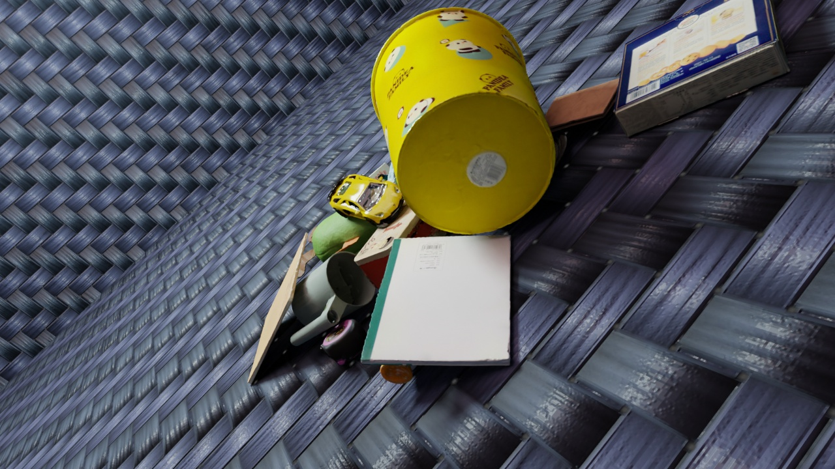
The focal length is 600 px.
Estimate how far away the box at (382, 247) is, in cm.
85.3
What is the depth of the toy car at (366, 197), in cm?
89.1
